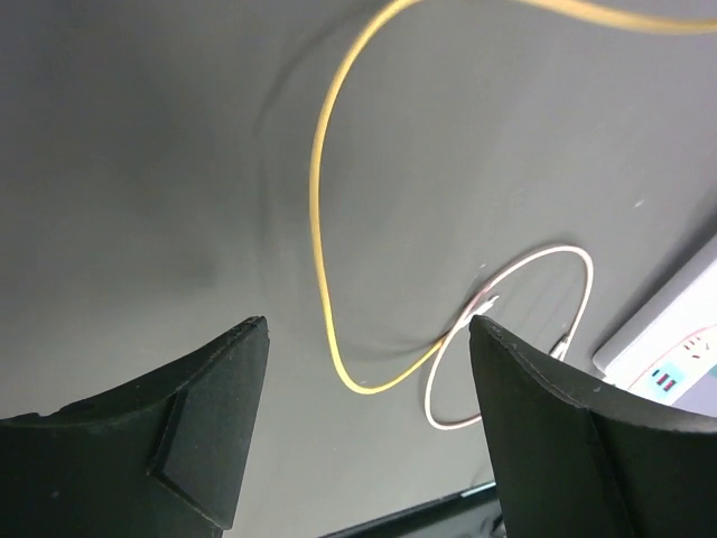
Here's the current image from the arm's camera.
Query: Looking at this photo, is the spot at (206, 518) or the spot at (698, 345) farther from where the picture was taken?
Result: spot at (698, 345)
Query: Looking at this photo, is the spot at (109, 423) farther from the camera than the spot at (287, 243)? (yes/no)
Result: No.
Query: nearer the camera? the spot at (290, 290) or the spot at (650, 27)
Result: spot at (290, 290)
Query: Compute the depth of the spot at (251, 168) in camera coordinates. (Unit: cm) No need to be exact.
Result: 14
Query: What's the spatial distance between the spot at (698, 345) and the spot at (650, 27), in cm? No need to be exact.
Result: 34
